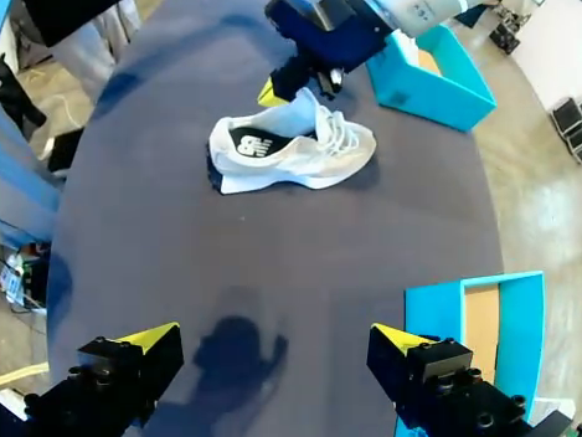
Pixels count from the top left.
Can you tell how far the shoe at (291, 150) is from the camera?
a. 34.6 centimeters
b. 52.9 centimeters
a.
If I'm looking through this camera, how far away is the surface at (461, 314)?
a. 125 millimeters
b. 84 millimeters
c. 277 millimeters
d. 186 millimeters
c.
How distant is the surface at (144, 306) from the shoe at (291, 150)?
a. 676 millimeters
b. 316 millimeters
b.
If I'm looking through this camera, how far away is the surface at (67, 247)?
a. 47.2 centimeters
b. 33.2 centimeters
b.
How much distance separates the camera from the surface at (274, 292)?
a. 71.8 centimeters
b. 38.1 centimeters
b.
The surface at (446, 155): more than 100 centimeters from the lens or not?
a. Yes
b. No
b.
